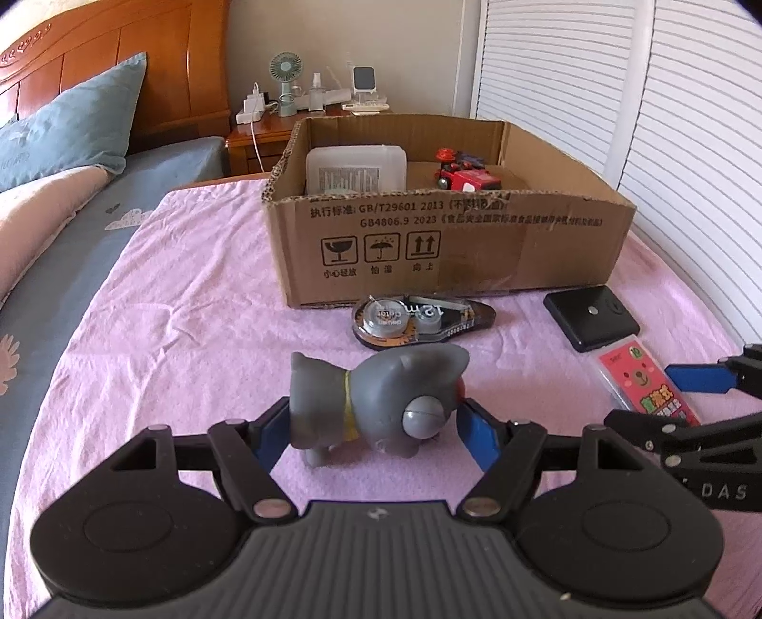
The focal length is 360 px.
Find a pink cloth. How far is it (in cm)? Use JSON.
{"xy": [190, 333], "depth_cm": 20.6}
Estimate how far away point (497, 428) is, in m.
0.10
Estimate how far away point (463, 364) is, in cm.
12.7
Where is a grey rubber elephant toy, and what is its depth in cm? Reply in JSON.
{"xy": [375, 405], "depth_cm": 12.1}
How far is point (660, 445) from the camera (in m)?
0.11
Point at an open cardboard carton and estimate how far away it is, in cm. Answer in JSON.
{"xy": [447, 237], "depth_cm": 19.8}
